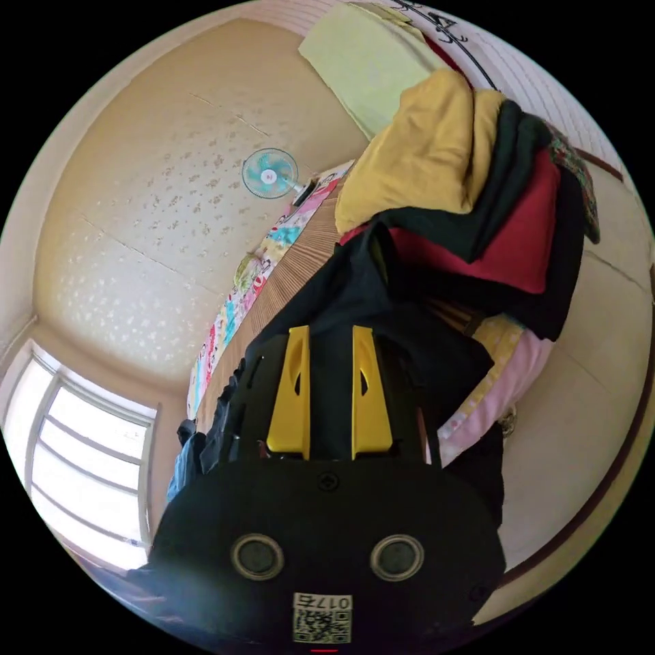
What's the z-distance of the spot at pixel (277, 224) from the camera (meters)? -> about 1.425 m
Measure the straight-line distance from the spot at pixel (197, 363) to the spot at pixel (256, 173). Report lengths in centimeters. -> about 174.1 cm
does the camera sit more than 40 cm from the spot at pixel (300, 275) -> yes
